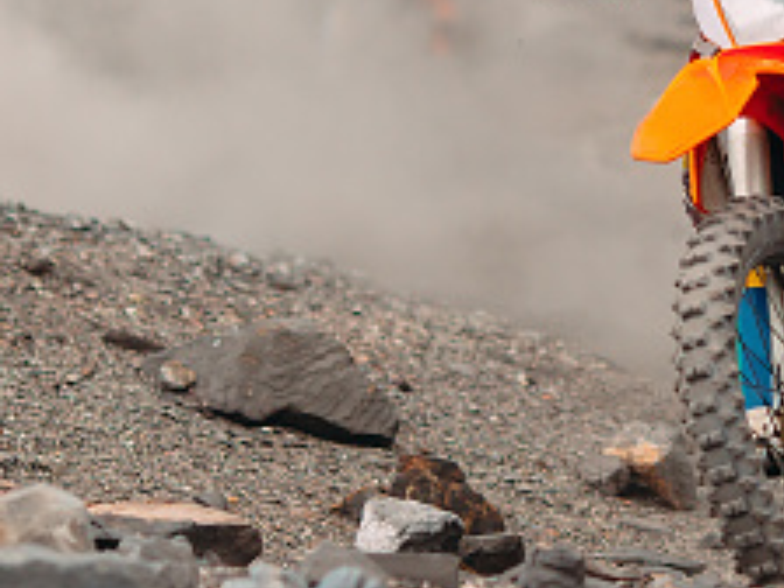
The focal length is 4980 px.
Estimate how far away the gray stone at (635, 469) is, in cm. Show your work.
Edges: (586, 480), (696, 479)
Physical span ≈ 27.8 cm
Span in the image = √((696 − 586)² + (480 − 479)²) = 110 px
Distance from the camera = focal length × physical span ÷ span in the image = 4980 × 27.8 ÷ 110 = 1258.6 cm
